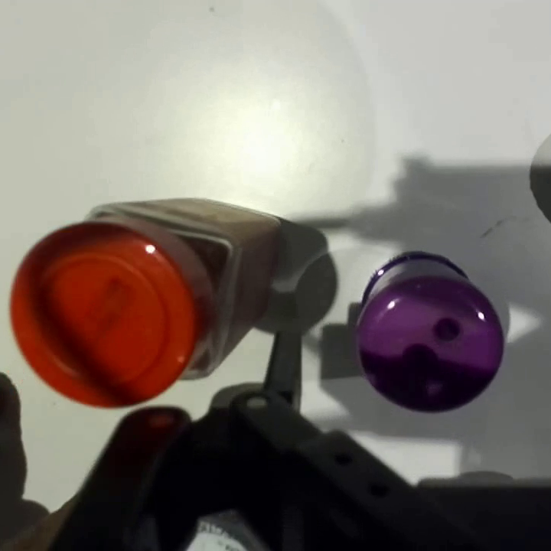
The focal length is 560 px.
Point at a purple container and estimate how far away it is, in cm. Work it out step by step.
Pixel: (428, 337)
Endpoints: (373, 386), (476, 287)
Span in pixels = √((476 - 373)² + (386 - 287)²) = 143 px
Actual span ≈ 4.4 cm
Depth = focal length × actual span / span in pixels = 560 × 4.4 / 143 = 17.2 cm
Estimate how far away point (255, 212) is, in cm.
22.6
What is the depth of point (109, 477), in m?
0.094
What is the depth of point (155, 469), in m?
0.096
